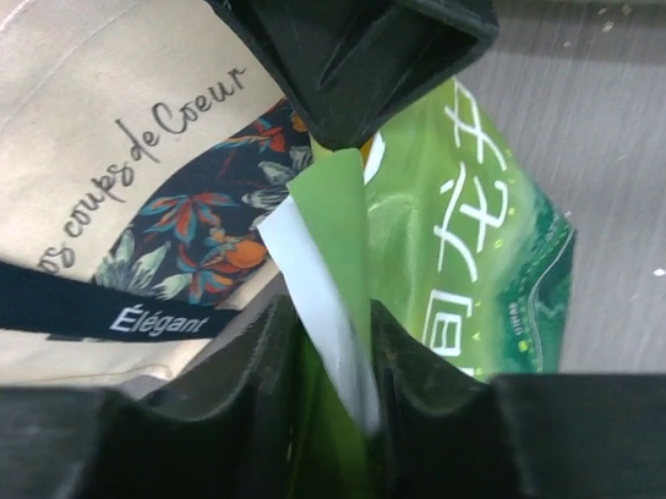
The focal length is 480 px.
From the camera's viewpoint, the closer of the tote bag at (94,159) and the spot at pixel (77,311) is the tote bag at (94,159).
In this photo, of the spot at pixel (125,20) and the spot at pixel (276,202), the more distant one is the spot at pixel (276,202).
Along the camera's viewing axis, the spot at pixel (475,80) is 36 centimeters out.
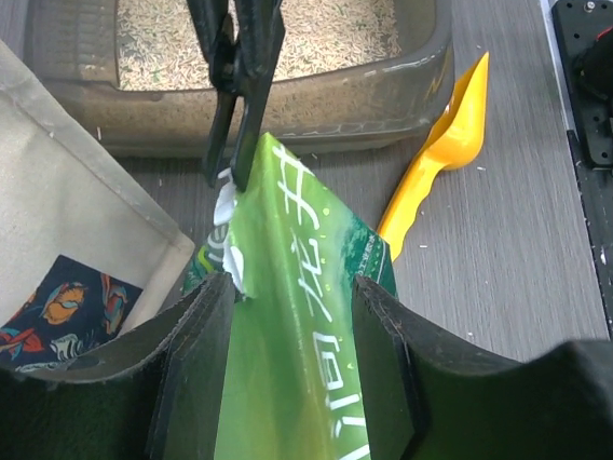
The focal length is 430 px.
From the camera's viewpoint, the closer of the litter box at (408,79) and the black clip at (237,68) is the black clip.
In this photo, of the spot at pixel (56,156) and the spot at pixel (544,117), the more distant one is the spot at pixel (544,117).
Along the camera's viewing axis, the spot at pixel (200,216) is 38 centimeters out.
